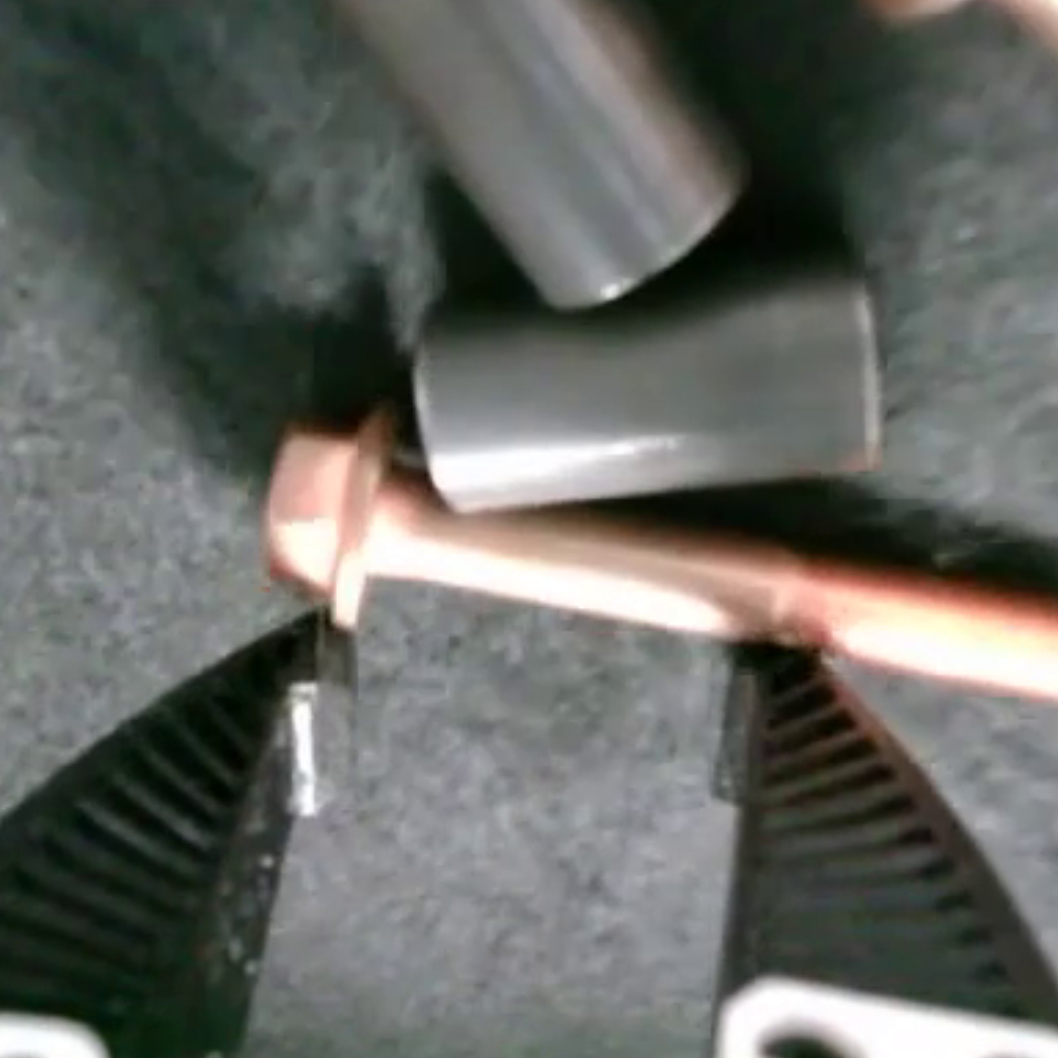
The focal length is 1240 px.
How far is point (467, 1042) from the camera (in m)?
0.171
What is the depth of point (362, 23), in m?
0.090
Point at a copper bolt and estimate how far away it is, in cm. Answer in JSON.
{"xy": [668, 582], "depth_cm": 11.6}
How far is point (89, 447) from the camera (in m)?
0.126
